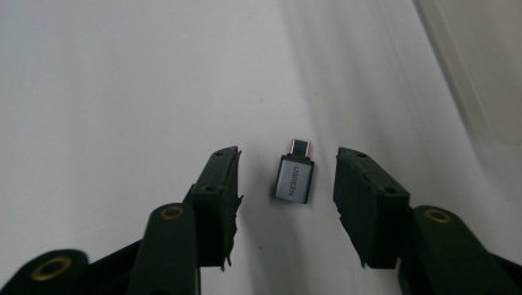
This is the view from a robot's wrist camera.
[INFO] width across the small dark adapter: 0.013 m
[INFO] approx. length of the small dark adapter: 0.026 m
